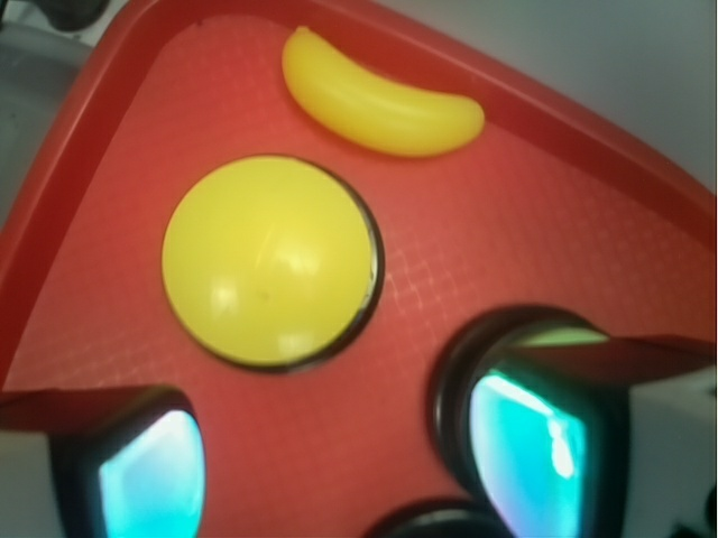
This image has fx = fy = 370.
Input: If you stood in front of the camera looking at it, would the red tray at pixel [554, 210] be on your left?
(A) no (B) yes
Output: B
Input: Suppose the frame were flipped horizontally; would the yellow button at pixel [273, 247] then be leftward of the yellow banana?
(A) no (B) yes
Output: A
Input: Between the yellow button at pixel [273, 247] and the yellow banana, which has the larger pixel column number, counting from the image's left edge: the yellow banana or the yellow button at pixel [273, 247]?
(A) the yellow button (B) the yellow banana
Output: B
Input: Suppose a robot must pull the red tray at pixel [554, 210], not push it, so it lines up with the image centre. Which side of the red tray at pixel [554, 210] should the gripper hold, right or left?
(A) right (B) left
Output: B
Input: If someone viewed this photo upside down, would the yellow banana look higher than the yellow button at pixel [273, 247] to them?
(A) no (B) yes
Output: A
